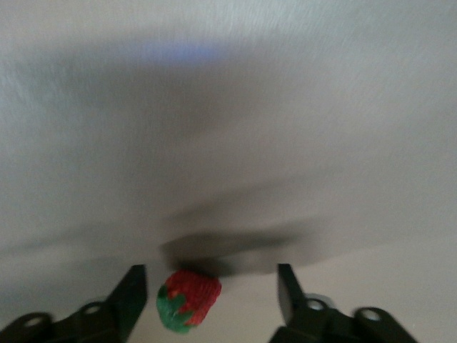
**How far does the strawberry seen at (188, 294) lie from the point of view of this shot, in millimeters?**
Depth: 152 millimeters.

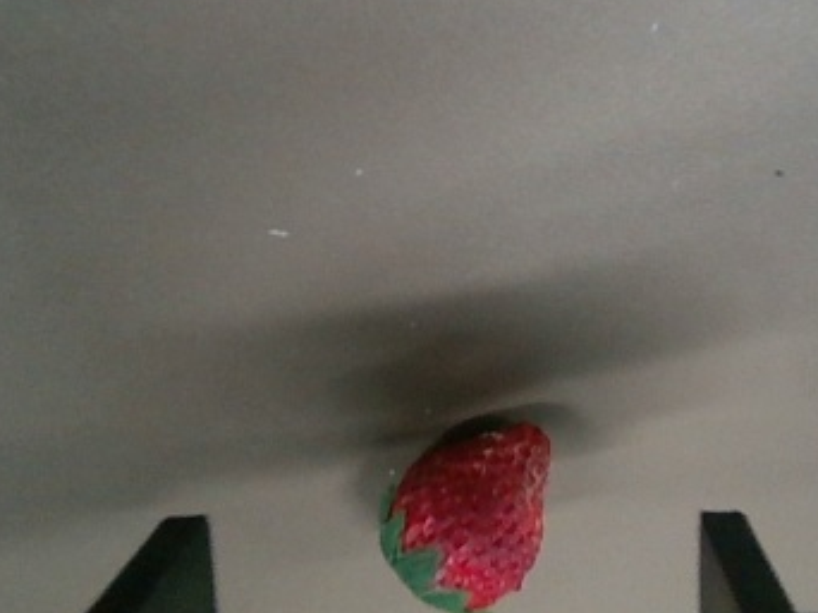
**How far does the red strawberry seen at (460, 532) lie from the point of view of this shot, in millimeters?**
Depth: 168 millimeters.

